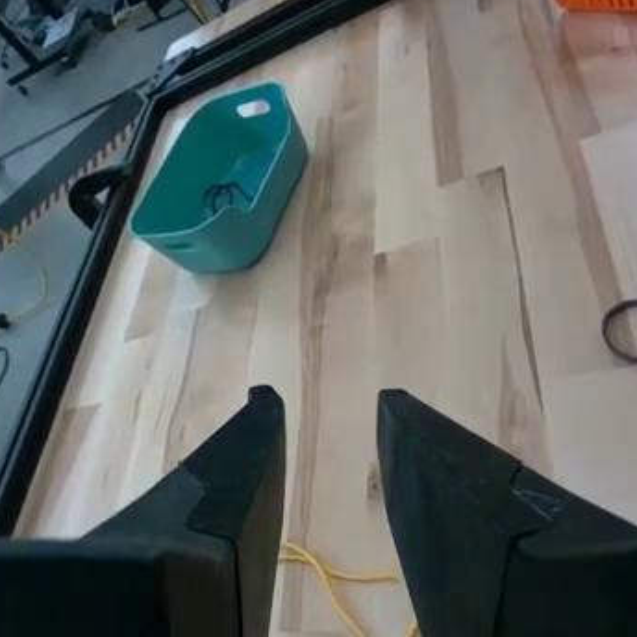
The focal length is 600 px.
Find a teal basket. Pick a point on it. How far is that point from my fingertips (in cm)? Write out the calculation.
Where the fingertips would meet: at (333, 414), depth ≈ 11.0 cm
Teal basket: at (200, 189), depth ≈ 52.3 cm
Ahead = object depth - fingertip depth = 52.3 - 11.0 = 41.3 cm
Right of the fingertips ≈ -7.7 cm
Down from the fingertips ≈ -12.3 cm
Total distance = sqrt(ahead^2 + right^2 + down^2) = sqrt(41.3^2 + (-7.7)^2 + (-12.3)^2) = 43.8 cm
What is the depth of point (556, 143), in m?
0.363
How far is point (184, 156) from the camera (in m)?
0.515
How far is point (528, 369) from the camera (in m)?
0.290
